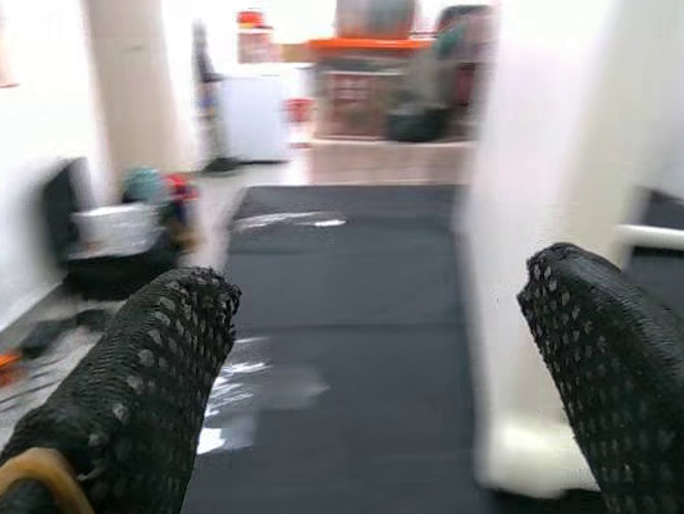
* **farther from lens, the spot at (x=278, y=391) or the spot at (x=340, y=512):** the spot at (x=278, y=391)
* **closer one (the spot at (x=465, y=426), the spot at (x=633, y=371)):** the spot at (x=633, y=371)
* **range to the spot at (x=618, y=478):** 7.1cm
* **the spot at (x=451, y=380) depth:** 41.3cm
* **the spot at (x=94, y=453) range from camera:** 5.8cm
